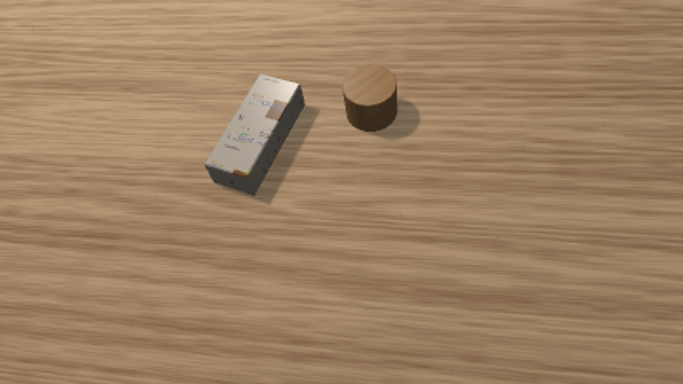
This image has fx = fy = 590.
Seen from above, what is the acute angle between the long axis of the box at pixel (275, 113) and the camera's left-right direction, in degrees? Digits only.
67
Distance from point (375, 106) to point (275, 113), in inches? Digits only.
2.4
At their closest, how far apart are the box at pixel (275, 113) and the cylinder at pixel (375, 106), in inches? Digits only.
1.1
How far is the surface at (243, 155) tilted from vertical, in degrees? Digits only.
90
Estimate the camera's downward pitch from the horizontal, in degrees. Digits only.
59
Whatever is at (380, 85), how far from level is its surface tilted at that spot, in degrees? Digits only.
0
